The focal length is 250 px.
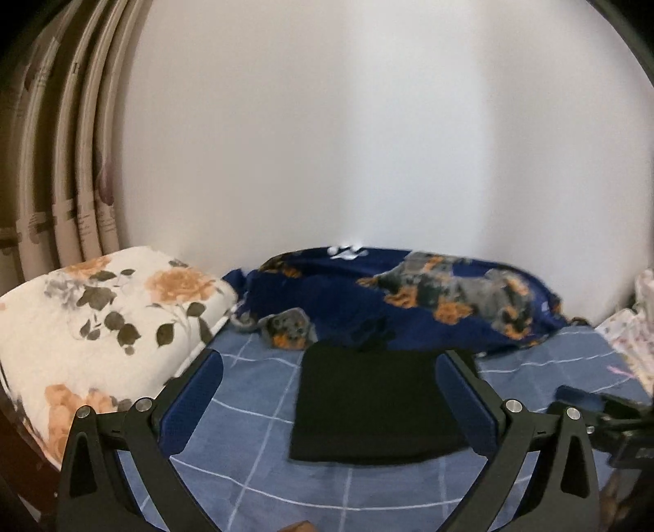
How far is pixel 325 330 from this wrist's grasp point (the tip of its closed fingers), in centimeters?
34.7

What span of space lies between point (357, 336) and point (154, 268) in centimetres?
52.3

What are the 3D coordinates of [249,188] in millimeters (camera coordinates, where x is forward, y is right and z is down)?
(578, -195, -220)

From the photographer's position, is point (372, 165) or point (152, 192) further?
point (152, 192)

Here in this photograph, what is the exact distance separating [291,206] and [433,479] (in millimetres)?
608

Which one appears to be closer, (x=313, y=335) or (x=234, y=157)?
(x=313, y=335)

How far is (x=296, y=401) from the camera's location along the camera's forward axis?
34.8cm

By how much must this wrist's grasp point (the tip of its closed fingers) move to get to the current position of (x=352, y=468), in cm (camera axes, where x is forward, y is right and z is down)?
(12.9, 3.2, 21.6)

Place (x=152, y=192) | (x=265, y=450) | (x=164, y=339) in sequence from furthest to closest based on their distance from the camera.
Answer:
1. (x=152, y=192)
2. (x=164, y=339)
3. (x=265, y=450)

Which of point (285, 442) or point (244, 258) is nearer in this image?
point (285, 442)

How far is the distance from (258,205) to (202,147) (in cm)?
23.7

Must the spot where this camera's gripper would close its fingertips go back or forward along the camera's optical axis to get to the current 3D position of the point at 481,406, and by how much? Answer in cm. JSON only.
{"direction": "back", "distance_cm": 6.4}

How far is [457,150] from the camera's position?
488 millimetres

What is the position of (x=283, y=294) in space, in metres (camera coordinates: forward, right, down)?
(0.547, -0.099, 0.038)

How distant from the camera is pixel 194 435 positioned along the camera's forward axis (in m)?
0.28

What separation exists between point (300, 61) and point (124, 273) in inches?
26.14

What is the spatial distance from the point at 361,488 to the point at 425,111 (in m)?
0.72

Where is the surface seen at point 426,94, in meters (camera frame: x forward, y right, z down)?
(0.446, 0.233, -0.434)

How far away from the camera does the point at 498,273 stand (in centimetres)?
51.5

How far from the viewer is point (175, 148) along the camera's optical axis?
0.55 meters

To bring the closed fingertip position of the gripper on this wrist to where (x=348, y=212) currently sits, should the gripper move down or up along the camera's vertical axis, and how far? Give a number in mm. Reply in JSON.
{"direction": "up", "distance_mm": 187}

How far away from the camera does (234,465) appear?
0.25m

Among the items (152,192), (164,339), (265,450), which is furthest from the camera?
(152,192)

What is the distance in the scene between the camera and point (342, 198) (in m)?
0.57

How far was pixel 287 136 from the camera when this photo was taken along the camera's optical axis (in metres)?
0.52

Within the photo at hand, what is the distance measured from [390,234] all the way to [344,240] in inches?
4.42

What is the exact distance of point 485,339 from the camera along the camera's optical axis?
434 mm
